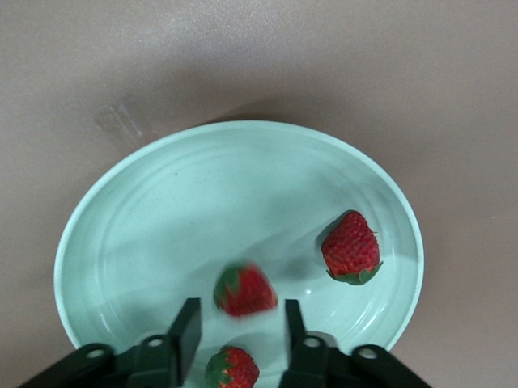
After turning this image 90 degrees to the right, is the red strawberry seen at x=350, y=248 in the bottom or top half?
A: top
B: bottom
B
If a hook dragged the red strawberry seen at x=350, y=248 horizontally until it reached the nearer side edge of the picture, would it move left or right?
A: left
B: right
B
